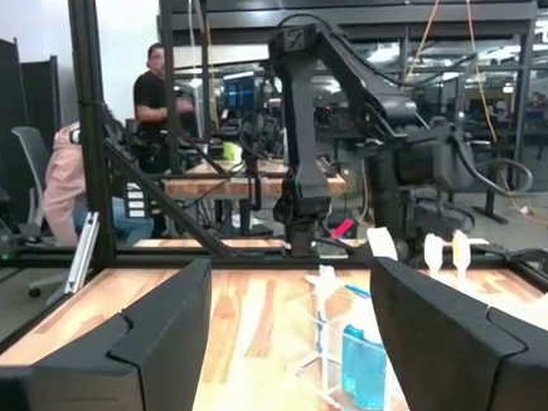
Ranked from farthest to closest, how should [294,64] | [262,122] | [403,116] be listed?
[262,122], [294,64], [403,116]

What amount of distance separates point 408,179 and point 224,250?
14.99 inches

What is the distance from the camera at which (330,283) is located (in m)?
0.618

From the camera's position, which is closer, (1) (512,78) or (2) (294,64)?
(2) (294,64)

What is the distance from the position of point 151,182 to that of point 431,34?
13.143ft

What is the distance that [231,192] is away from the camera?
176.2 cm

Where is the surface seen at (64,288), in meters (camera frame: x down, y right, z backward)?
(0.135, -0.343, -0.657)

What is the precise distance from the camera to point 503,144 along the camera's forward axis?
4.199 m

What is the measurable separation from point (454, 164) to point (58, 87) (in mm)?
3653

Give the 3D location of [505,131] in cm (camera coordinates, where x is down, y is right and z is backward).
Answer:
(-74.0, 232.5, -418.8)

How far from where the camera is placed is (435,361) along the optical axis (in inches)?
3.22

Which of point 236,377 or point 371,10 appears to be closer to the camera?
point 236,377

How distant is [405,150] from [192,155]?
175.4 cm

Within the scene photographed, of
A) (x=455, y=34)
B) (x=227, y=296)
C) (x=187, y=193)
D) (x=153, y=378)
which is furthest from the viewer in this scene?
(x=455, y=34)

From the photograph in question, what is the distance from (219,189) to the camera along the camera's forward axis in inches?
69.41

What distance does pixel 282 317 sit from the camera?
56.0cm

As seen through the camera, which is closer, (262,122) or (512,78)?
(262,122)

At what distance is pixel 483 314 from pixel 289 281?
0.615m

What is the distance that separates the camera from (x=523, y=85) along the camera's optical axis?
4.111 m

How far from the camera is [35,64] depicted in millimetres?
3312

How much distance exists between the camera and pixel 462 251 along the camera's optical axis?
0.500 meters

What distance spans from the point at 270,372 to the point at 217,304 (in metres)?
0.186

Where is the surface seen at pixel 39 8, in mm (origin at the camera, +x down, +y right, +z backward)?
(-1616, -1921, -3293)
